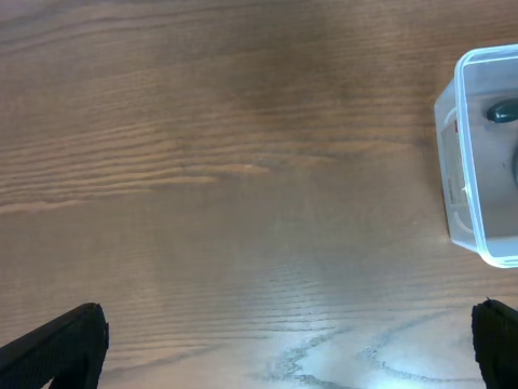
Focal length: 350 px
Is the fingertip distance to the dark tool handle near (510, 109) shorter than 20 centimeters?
no
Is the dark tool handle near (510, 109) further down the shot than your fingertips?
no
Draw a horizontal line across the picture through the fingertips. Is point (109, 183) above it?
yes
